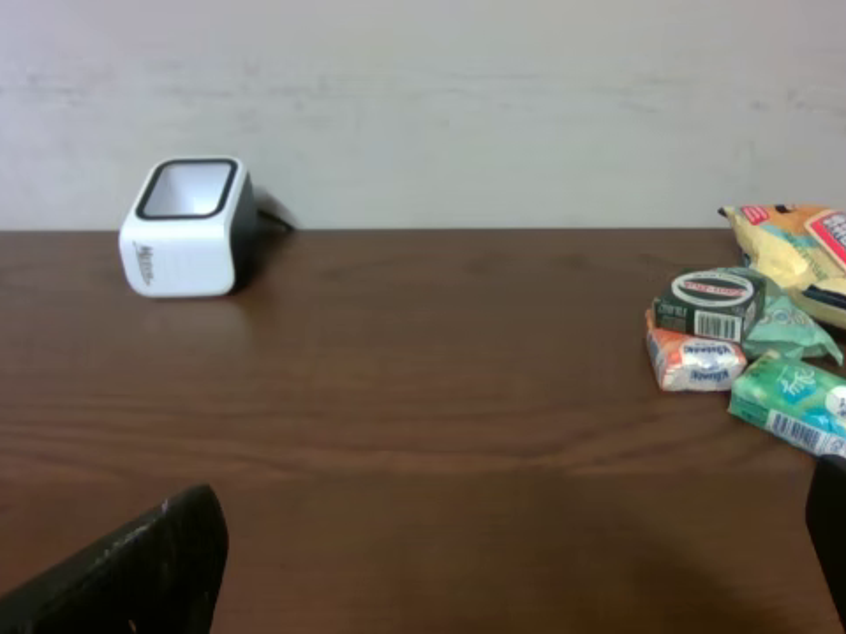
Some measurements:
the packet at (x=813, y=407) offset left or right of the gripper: right: 17.9 cm
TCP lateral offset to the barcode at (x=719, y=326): right: 14.6 cm
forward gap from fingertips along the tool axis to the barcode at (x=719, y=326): 27.6 cm
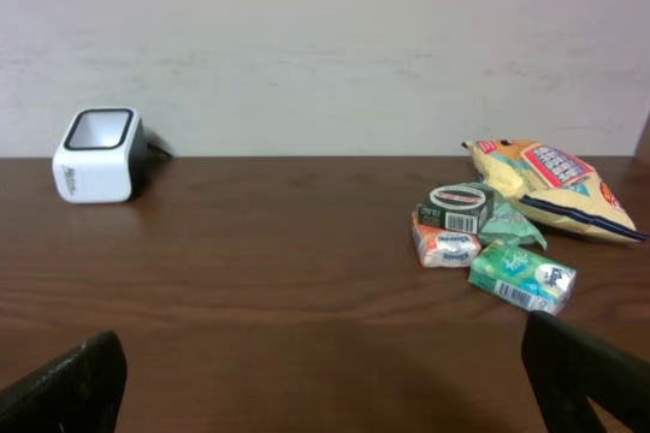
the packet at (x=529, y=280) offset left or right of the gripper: right: 18.0 cm
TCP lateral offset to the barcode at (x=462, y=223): right: 14.6 cm
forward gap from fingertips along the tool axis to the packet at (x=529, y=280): 20.3 cm
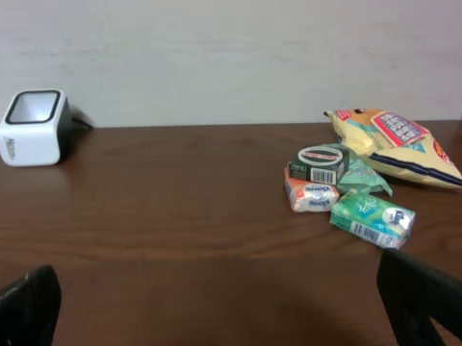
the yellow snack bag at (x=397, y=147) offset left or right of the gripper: right: 23.9 cm
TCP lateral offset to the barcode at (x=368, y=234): right: 16.8 cm
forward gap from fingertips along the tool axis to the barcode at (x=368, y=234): 20.3 cm
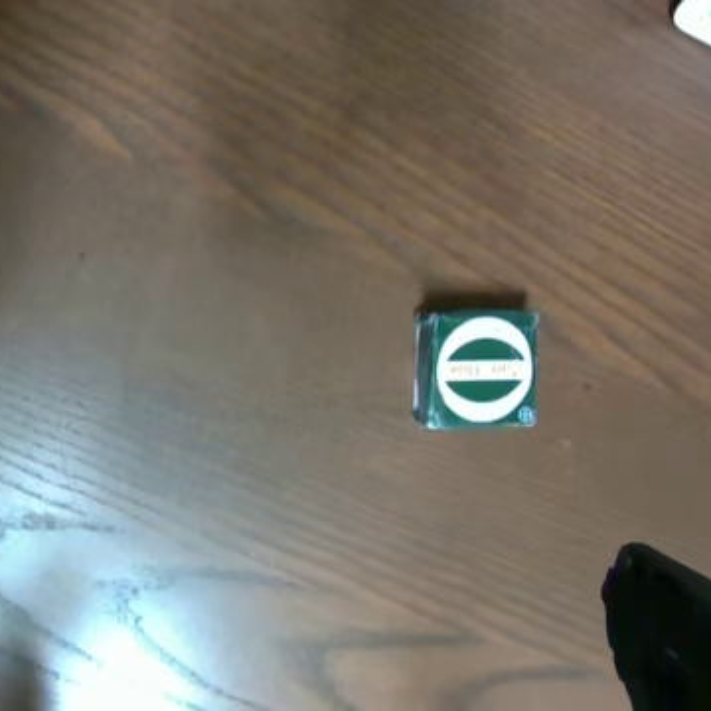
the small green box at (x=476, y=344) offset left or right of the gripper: right: 10.0 cm
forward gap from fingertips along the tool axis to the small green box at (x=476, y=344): 24.0 cm
